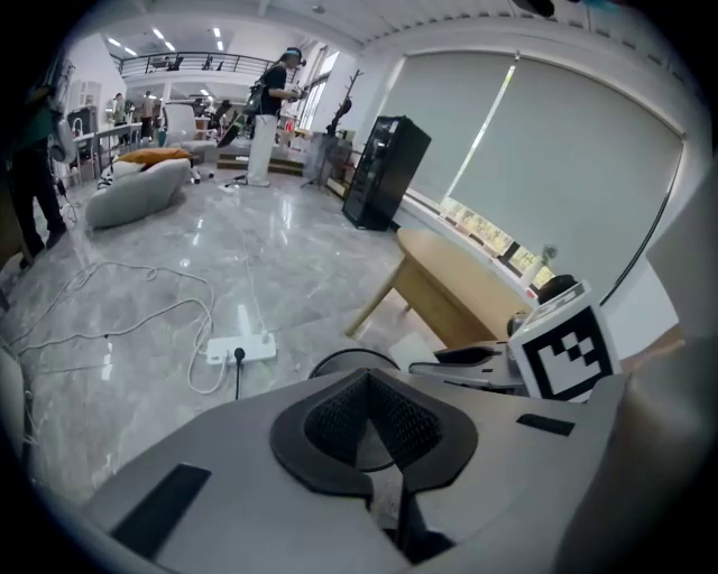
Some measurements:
<question>What's the depth to the spot at <275, 250>? Give it in feet.</question>
<answer>about 3.0 ft</answer>
<question>How far is the power strip at <257, 349> from me, looking through this camera? Give it in feet.</question>
<answer>about 1.6 ft</answer>
<question>Which is at a greater distance from the camera, the spot at <292, 181> or the spot at <339, 223>?</question>
<answer>the spot at <292, 181></answer>
<question>Give the 3D distance separating the power strip at <257, 349> and the spot at <328, 148>. Give it in feet.</question>
<answer>about 8.2 ft</answer>
<question>How far away does the spot at <352, 173> sit from the point where this was shot? Give it in feet.</question>
<answer>about 7.4 ft</answer>
<question>Compute the depth of the spot at <328, 148> in camera coordinates. Give it in feet.</question>
<answer>about 6.3 ft</answer>
<question>Estimate how far from the lens the spot at <224, 212> is. Give it in feet.</question>
<answer>about 3.3 ft</answer>
